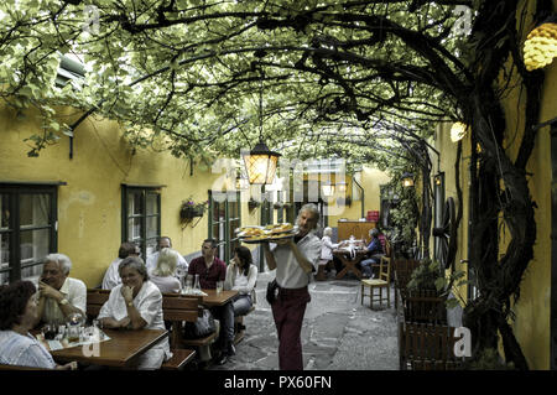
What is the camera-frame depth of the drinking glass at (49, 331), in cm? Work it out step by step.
Edge pixels: (42, 330), (58, 330)
Physical size across the line of sight ≈ 13.4 cm
Size in the image = 58 − 42 = 16 px
Focal length ≈ 400 px
Depth = focal length × physical size / size in the image = 400 × 13.4 / 16 = 335.0 cm
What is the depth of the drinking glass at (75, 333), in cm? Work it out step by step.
Edge pixels: (74, 325), (74, 342)
Physical size across the line of sight ≈ 13.9 cm
Size in the image = 342 − 325 = 17 px
Depth = focal length × physical size / size in the image = 400 × 13.9 / 17 = 327.1 cm
